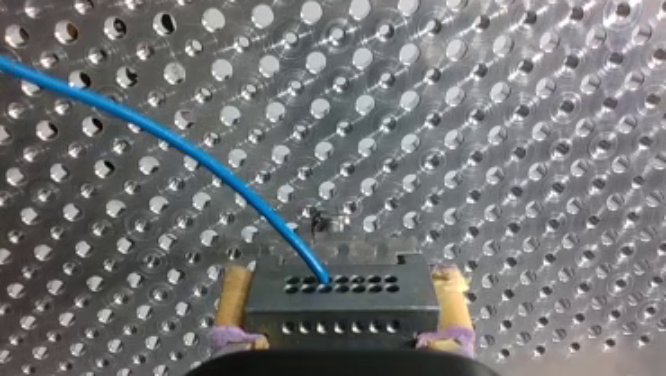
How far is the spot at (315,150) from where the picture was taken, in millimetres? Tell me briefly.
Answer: Looking through the camera, the spot at (315,150) is about 250mm away.
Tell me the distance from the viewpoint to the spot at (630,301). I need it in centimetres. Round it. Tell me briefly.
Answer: The spot at (630,301) sits 29cm from the camera.
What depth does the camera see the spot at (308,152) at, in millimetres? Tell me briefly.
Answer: The spot at (308,152) sits 246mm from the camera.
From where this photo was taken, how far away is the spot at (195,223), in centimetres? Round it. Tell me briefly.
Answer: From the viewpoint of this photo, the spot at (195,223) is 26cm away.
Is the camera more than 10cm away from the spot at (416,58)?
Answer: yes
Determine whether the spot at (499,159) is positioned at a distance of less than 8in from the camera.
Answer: no
